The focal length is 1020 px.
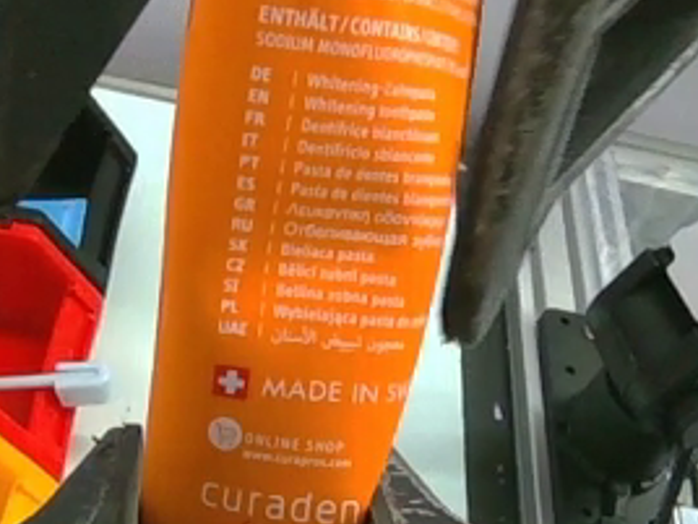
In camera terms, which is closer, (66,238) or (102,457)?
(102,457)

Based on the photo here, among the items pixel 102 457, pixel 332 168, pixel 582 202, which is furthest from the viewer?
pixel 582 202

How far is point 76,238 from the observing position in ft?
1.876

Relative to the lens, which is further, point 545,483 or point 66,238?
point 545,483

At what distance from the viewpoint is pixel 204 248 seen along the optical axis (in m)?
0.107

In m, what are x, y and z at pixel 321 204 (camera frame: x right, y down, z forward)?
(-0.003, -0.006, 0.106)

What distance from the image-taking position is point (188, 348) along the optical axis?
0.358 feet

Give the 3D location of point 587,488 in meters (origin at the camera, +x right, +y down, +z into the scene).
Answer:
(0.136, 0.131, 0.595)

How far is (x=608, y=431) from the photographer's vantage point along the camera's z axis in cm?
58.5

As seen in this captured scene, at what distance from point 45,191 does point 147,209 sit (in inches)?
2.63

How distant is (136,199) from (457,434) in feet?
0.841

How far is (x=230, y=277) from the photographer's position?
10.6 centimetres

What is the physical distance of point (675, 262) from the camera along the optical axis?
52.4cm

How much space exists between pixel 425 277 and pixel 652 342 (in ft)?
1.440

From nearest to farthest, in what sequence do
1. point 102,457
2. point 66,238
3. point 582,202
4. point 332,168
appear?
point 332,168 → point 102,457 → point 66,238 → point 582,202

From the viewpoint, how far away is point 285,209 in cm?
10.5

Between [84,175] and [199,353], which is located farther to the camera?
[84,175]

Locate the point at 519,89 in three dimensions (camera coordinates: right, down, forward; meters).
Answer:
(0.019, -0.019, 0.118)

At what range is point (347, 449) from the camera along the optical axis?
110 millimetres

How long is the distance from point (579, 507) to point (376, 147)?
0.519 metres

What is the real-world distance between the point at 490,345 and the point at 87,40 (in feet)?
1.776

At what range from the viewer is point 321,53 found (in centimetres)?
10.4

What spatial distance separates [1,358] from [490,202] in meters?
0.487
